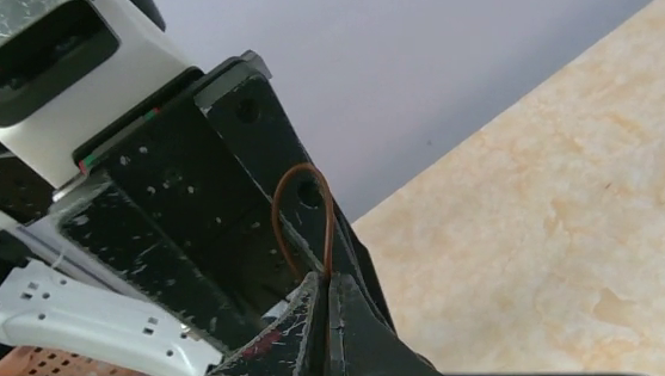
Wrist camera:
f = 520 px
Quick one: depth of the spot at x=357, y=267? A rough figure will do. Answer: About 179 mm
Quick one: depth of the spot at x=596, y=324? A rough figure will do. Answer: About 412 mm
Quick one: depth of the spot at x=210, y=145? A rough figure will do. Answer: About 158 mm
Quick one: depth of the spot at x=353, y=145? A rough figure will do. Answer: About 722 mm
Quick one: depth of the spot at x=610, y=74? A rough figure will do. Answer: About 592 mm
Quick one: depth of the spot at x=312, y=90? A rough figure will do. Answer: About 675 mm
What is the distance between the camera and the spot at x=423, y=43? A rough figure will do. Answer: About 665 mm
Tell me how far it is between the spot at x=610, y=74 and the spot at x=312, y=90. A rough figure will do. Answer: About 358 mm
